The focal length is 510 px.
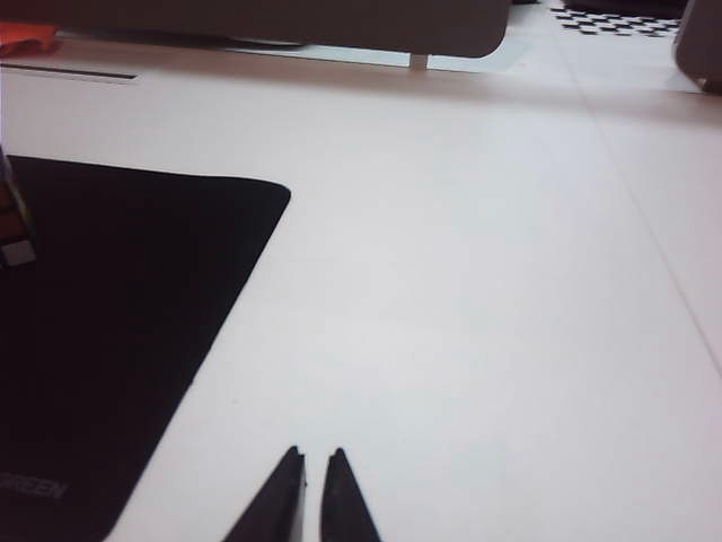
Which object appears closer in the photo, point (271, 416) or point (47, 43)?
point (271, 416)

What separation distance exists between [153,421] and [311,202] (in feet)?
0.689

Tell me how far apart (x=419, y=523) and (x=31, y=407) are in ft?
0.596

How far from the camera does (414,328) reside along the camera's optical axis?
0.292 metres

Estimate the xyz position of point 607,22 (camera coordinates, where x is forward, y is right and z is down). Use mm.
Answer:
(950, 443, -456)

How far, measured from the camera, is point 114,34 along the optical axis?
737 mm

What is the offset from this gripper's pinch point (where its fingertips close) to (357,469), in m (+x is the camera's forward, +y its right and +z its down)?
(0.126, 0.004, 0.049)

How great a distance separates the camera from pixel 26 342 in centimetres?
26.7

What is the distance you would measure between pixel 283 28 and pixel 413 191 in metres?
0.373

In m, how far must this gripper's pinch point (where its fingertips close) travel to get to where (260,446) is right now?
0.144

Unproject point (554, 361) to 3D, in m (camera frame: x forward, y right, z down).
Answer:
(0.276, 0.100, 0.050)

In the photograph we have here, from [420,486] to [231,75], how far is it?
1.807 ft

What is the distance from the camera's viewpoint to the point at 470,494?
0.706 feet

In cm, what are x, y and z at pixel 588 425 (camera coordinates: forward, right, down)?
(24.5, 10.5, 7.4)

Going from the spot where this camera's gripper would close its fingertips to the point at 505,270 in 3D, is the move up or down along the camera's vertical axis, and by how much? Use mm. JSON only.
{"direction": "up", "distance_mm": 36}

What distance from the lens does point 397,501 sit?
0.691 feet

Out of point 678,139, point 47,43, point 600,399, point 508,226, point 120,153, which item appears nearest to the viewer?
point 600,399

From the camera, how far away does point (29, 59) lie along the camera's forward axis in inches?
25.11

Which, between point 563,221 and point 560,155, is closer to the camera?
point 563,221

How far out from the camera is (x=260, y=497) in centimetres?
8.3

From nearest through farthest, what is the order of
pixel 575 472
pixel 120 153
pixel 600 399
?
pixel 575 472 → pixel 600 399 → pixel 120 153

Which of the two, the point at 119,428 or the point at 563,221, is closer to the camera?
the point at 119,428

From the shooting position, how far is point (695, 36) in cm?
59.6

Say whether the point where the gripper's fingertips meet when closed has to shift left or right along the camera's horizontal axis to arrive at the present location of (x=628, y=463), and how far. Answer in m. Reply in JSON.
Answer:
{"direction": "right", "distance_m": 0.125}

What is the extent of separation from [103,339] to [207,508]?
11.5cm

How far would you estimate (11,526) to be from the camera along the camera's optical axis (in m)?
0.193

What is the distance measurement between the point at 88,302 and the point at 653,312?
332mm
